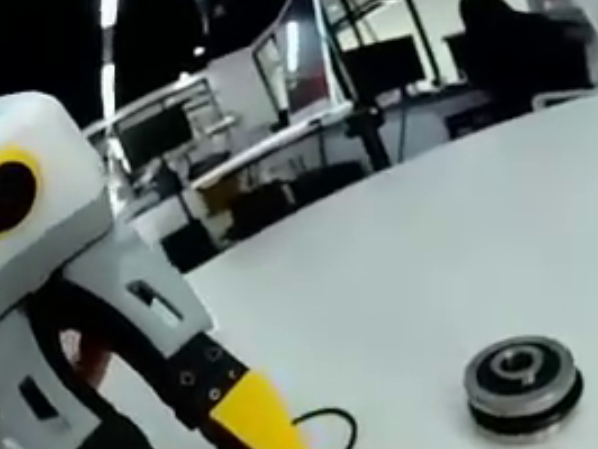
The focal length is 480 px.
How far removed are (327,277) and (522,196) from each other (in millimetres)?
184

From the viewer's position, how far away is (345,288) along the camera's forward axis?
333 mm

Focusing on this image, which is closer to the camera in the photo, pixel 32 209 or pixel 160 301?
pixel 32 209

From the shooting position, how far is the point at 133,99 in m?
4.93

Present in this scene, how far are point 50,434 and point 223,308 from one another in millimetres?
285

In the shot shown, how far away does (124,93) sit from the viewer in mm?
4880

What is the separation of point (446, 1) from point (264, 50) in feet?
7.13

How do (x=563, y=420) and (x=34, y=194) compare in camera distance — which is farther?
(x=563, y=420)

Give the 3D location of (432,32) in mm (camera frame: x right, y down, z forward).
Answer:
(1076, -1776, 3895)

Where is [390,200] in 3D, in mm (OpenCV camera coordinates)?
(100, -28, 529)

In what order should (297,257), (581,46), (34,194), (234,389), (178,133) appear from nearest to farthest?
1. (34,194)
2. (234,389)
3. (297,257)
4. (581,46)
5. (178,133)

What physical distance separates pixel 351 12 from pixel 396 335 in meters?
4.88

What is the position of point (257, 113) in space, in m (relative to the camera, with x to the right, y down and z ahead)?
(-0.474, -1.243, 5.160)

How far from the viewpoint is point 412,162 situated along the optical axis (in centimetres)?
72.9

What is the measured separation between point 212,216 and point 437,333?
381.9 centimetres

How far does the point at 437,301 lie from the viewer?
25.8 cm

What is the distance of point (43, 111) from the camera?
0.370 ft

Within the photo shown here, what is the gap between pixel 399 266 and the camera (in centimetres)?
33.2

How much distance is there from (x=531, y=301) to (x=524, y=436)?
0.319ft

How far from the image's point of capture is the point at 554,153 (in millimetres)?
495

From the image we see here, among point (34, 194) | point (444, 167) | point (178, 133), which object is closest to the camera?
point (34, 194)

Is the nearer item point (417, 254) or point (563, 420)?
point (563, 420)

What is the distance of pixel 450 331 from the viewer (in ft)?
0.73
